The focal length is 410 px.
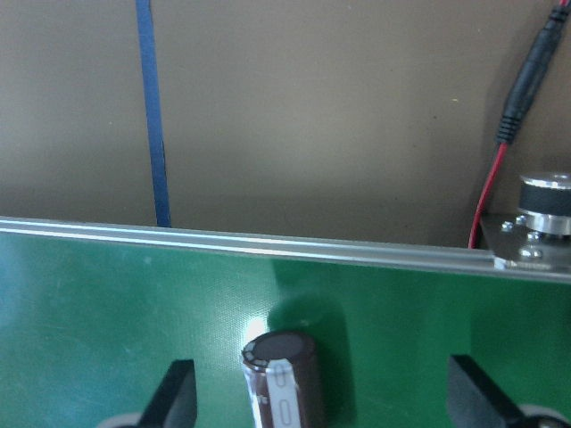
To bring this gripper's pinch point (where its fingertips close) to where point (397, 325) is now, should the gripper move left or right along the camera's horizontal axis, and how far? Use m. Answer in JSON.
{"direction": "right", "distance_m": 0.030}

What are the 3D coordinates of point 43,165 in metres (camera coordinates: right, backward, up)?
(-0.171, -0.284, 0.032)

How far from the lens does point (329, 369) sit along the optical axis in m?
0.172

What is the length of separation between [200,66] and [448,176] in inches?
5.80

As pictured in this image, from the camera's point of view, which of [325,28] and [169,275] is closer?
[169,275]

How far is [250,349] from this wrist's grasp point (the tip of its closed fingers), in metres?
0.027

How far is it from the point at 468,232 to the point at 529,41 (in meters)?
0.091

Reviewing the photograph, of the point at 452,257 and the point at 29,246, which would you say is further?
the point at 29,246

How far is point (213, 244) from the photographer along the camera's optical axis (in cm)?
17.8

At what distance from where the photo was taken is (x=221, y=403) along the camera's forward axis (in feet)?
0.634

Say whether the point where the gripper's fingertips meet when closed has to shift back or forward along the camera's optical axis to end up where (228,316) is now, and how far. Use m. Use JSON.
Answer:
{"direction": "forward", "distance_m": 0.021}

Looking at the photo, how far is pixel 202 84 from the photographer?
0.235m

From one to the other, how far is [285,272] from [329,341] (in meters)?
0.033

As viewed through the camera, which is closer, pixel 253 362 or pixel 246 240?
pixel 253 362

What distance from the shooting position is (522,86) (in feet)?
0.593

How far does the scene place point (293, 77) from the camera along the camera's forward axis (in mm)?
218

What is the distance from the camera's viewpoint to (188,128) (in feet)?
0.800

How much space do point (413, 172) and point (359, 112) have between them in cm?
4.1

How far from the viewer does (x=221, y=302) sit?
0.180 meters

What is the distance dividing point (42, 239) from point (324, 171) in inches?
5.82

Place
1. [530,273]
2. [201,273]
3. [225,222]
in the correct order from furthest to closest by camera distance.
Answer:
[225,222]
[201,273]
[530,273]

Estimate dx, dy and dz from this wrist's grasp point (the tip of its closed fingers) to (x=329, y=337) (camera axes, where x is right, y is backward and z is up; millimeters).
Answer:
(5, -9, 9)

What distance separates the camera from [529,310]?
0.142 meters

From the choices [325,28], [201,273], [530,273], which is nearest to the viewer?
[530,273]

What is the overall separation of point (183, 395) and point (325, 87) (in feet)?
0.518

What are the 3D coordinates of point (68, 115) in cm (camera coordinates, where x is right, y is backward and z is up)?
(-14.5, -26.8, 6.3)

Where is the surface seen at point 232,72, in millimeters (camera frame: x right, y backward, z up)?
(-32, -228, 77)
